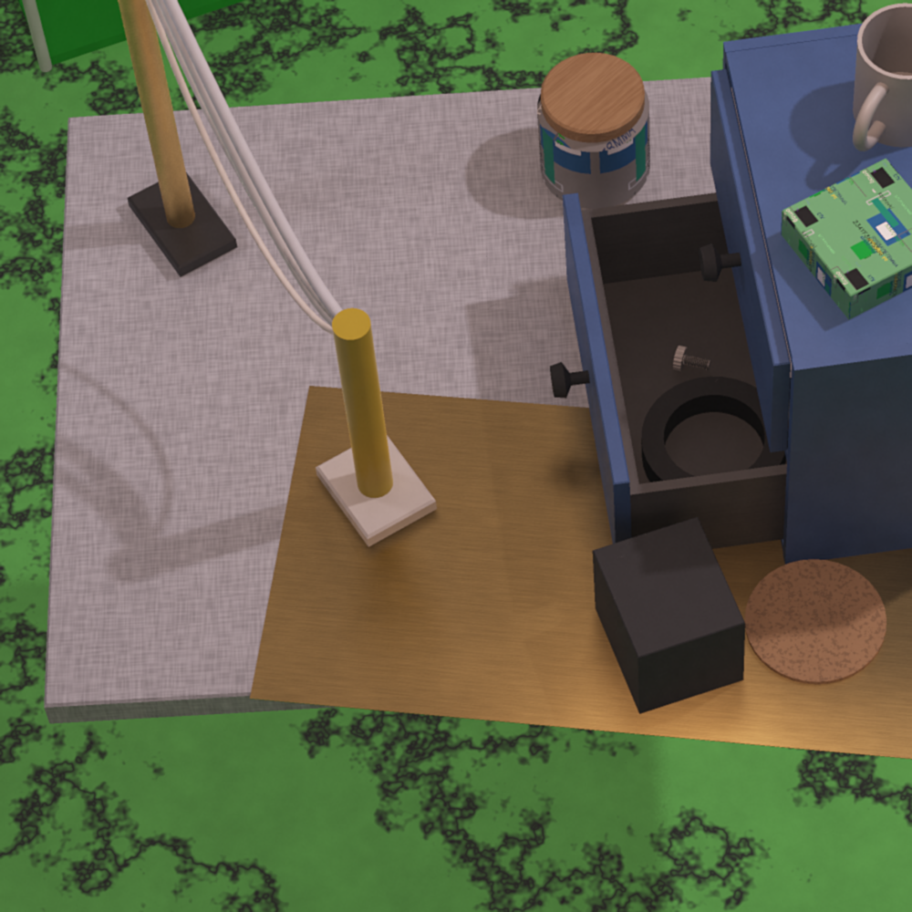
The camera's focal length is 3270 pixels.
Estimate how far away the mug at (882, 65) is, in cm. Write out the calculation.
True size ≈ 9.6 cm
Edge pixels: (882, 8), (882, 143)
Size in pixels = 143 - 8 = 135 px
Distance from the camera = focal length * true size / size in pixels = 3270 * 9.6 / 135 = 232.5 cm
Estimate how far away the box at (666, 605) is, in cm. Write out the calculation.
True size ≈ 12.4 cm
Edge pixels: (643, 534), (696, 694)
Size in pixels = sqrt((696 - 643)^2 + (694 - 534)^2) = 169 px
Distance from the camera = focal length * true size / size in pixels = 3270 * 12.4 / 169 = 239.9 cm
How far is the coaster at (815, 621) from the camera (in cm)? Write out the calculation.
True size ≈ 10.3 cm
Edge pixels: (745, 621), (886, 621)
Size in pixels = 886 - 745 = 141 px
Distance from the camera = focal length * true size / size in pixels = 3270 * 10.3 / 141 = 238.9 cm
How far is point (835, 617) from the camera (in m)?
2.409
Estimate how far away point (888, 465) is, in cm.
234.0
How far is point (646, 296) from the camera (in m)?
2.565
